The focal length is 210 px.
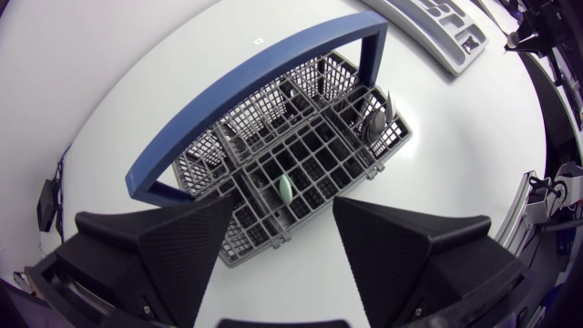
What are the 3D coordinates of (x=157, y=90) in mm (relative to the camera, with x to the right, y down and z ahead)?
(-291, -134, 401)

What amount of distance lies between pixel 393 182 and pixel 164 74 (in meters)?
0.521

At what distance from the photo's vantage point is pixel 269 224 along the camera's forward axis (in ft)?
0.572

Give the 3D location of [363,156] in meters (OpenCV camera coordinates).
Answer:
(0.072, 0.007, 0.174)

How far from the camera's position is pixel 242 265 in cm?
26.8

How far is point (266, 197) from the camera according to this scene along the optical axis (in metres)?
0.178

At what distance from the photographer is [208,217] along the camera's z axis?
78mm

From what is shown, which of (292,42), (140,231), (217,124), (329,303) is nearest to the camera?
(140,231)

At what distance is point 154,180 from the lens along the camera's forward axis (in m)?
0.102

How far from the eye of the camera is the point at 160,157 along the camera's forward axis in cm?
9.4

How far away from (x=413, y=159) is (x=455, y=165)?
0.089m

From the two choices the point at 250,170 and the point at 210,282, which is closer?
the point at 250,170

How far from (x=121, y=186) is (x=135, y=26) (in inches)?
16.41

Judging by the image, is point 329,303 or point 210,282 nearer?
point 329,303

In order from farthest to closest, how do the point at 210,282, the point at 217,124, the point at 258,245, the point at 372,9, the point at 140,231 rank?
1. the point at 372,9
2. the point at 210,282
3. the point at 217,124
4. the point at 258,245
5. the point at 140,231

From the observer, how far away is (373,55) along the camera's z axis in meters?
0.145

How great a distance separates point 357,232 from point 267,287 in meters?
0.247

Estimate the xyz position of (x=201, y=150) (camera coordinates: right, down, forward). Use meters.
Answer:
(-0.087, 0.002, 0.209)

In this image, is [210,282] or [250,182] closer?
[250,182]

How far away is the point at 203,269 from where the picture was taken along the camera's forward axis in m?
0.073

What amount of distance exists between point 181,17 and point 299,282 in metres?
0.688

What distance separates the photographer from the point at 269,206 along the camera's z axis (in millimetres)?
171

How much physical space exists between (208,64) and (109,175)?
35.1 cm
